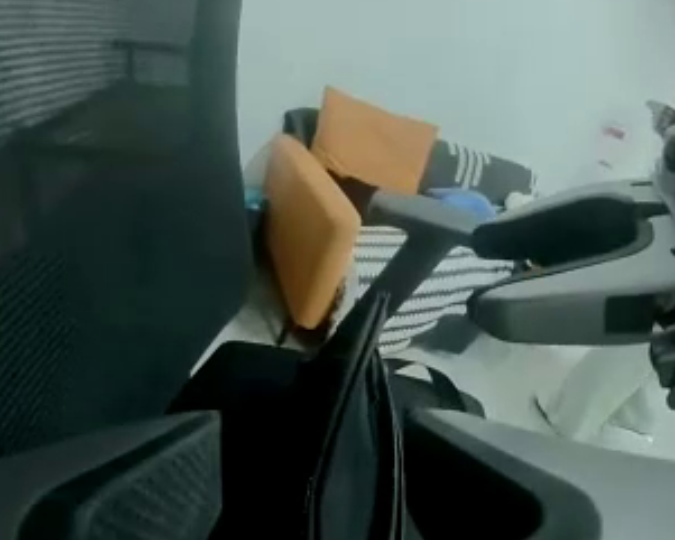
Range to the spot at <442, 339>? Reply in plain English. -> Its depth is about 1.32 metres.
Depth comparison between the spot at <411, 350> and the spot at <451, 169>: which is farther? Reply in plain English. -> The spot at <451, 169>, it's more distant.
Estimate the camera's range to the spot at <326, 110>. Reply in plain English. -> It's 1.20 metres away.
